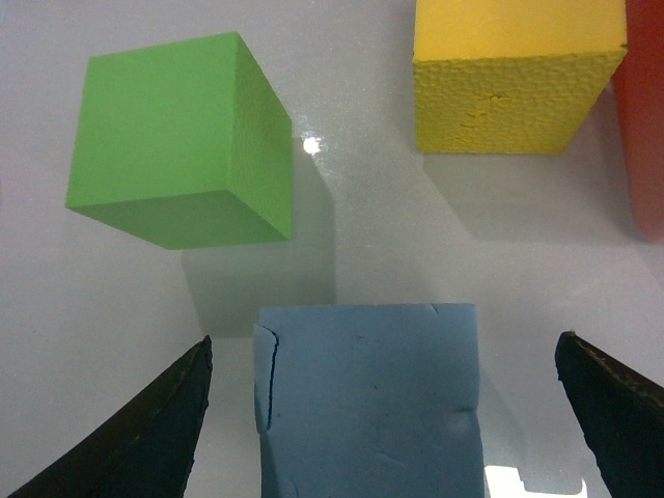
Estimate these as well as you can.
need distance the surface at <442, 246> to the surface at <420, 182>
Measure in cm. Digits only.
3.1

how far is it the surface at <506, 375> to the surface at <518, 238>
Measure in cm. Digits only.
5.5

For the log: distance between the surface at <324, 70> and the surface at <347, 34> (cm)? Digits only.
2.3

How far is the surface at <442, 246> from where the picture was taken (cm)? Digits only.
17.6

